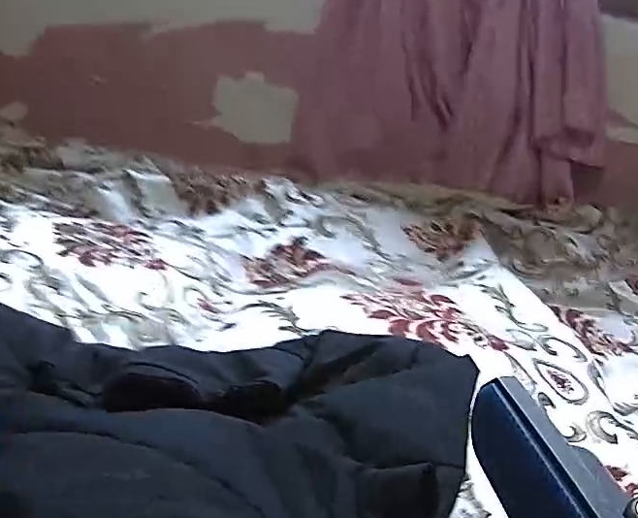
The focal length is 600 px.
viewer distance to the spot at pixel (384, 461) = 0.391 m
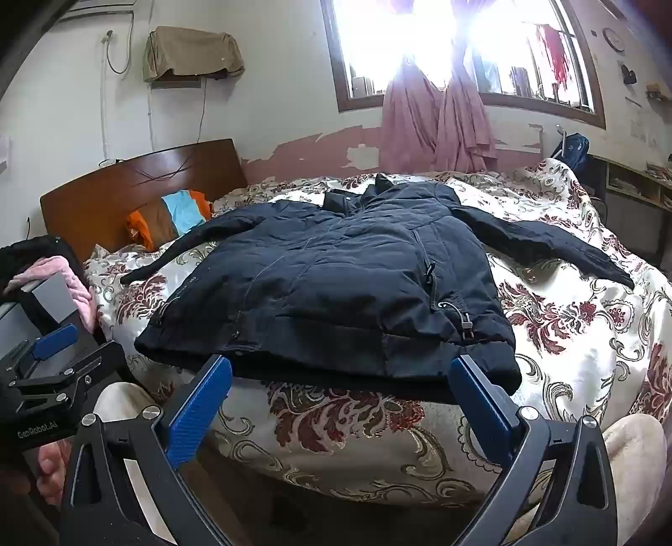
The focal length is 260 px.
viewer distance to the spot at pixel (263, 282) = 0.272 m
